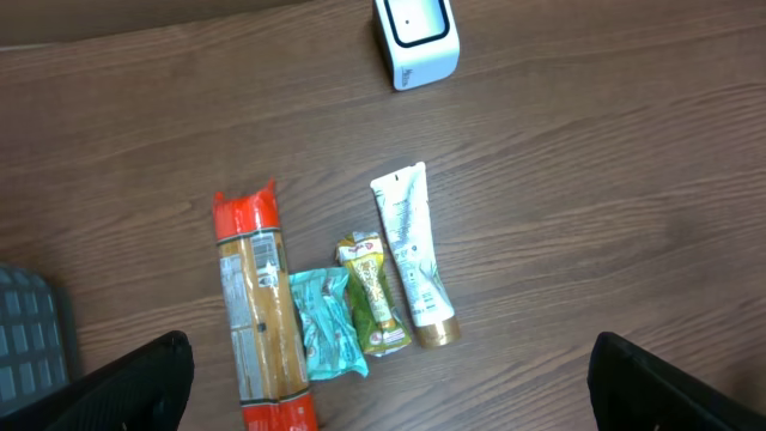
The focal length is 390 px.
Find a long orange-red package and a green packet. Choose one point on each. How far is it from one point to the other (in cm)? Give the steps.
Long orange-red package: pixel (275, 396), depth ≈ 40.6 cm
Green packet: pixel (381, 331), depth ≈ 41.9 cm
Difference across the image ≈ 12.9 cm
Depth difference = 41.9 − 40.6 = 1.3 cm
Total distance = √(difference across the image² + depth difference²) = √(12.9² + 1.3²) = 13.0 cm
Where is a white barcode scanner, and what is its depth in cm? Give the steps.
Location: (415, 29)
Edges: (381, 47), (455, 28)
Size in pixels = √((455 − 381)² + (47 − 28)²) = 76 px
Physical size ≈ 9.4 cm
Distance = focal length × physical size ÷ size in pixels = 390 × 9.4 ÷ 76 = 48.2 cm
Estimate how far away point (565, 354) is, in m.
0.475
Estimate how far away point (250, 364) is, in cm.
42.0
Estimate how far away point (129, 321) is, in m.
0.455
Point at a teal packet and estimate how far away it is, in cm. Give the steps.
Location: (317, 286)
Edges: (318, 270), (338, 374)
Size in pixels = √((338 − 318)² + (374 − 270)²) = 106 px
Physical size ≈ 11.8 cm
Distance = focal length × physical size ÷ size in pixels = 390 × 11.8 ÷ 106 = 43.4 cm
